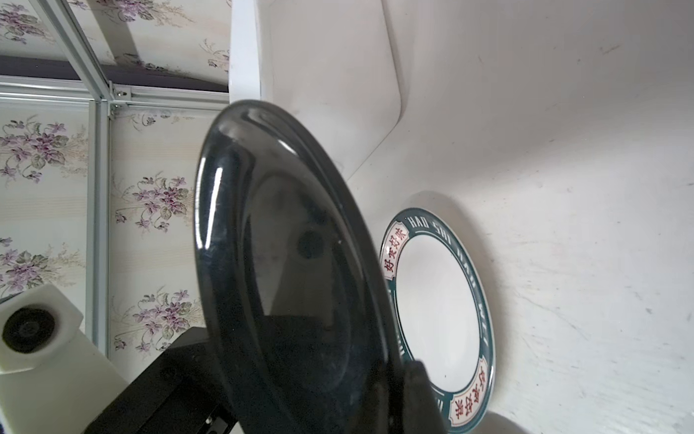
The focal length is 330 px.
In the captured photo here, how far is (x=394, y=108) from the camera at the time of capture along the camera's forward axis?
0.334 m

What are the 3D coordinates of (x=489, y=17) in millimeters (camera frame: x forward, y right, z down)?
(224, 105, -137)

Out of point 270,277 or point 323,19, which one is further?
point 323,19

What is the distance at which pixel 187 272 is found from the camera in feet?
2.568

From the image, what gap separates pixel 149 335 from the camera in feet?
2.461

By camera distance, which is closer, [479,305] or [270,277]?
[270,277]

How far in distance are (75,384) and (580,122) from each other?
300 mm

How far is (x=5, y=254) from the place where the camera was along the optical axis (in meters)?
0.703

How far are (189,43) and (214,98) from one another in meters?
0.133

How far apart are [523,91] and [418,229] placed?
15.2cm

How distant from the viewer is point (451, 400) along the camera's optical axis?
0.291 meters

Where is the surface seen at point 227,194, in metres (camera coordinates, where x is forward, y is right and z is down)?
(0.140, -0.047, -0.009)

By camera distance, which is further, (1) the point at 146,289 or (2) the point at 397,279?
(1) the point at 146,289

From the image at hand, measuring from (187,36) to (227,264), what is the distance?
0.683 metres

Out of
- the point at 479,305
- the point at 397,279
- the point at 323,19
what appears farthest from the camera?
the point at 397,279

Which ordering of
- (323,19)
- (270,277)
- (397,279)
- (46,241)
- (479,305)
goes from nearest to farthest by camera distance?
(270,277) → (479,305) → (323,19) → (397,279) → (46,241)

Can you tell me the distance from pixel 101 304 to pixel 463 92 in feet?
2.509

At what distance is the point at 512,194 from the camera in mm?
219

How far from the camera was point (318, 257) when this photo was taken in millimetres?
125

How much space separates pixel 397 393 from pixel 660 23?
0.185 metres

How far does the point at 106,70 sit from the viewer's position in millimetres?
768

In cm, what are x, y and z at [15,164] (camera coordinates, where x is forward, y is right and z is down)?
(71.5, -62.1, -9.9)

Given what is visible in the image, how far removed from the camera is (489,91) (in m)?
0.230
